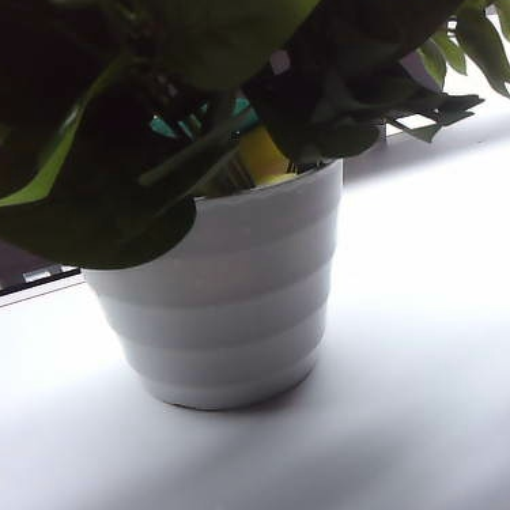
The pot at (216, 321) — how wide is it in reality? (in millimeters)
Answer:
115 mm.
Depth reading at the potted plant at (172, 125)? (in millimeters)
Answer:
223 mm.
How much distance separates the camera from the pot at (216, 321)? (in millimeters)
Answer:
302 mm.
